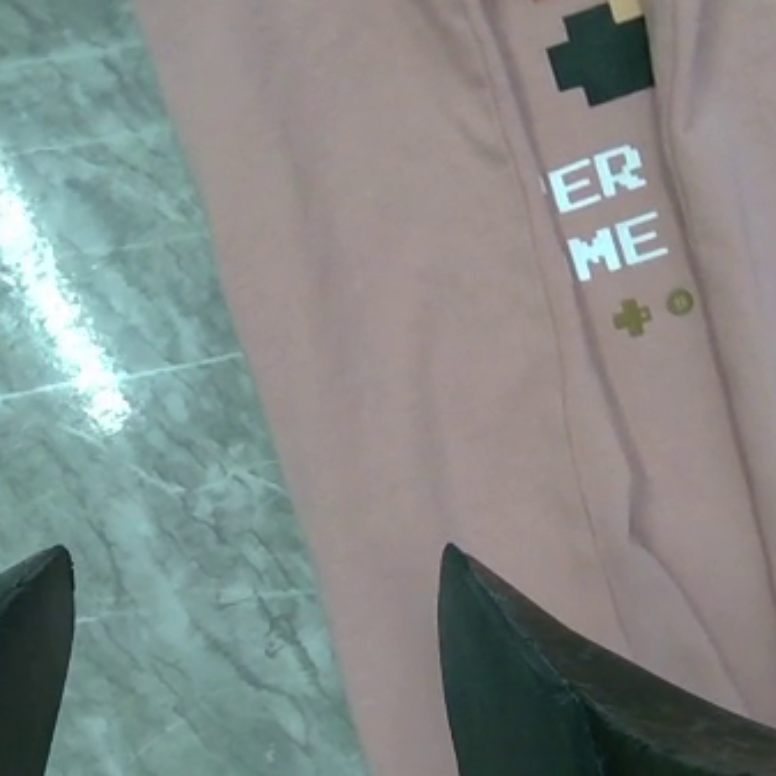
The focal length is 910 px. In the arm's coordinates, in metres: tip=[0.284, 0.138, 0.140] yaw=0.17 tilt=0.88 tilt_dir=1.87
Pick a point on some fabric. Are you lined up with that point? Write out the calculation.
Fabric: at (738, 482)
Going straight down, the gripper lands at: (333, 519)
Offset right in the image ~ 0.117 m
Offset up in the image ~ 0.011 m
Image right, in the arm's axes = (cos(yaw), sin(yaw)) = (cos(0.17), sin(0.17)) = (0.986, 0.169)
Image up, in the arm's axes = (-sin(yaw), cos(yaw)) = (-0.169, 0.986)
Move = offset right * image right + offset up * image up = 0.117 * (0.986, 0.169) + 0.011 * (-0.169, 0.986) = (0.114, 0.031) m
Goal = tip + move = (0.284, 0.138) + (0.114, 0.031) = (0.398, 0.169) m
Length of the move = sqrt(0.114**2 + 0.031**2) = 0.118 m
Lined up (within 0.02 m)? 0.118 >= 0.02, so no
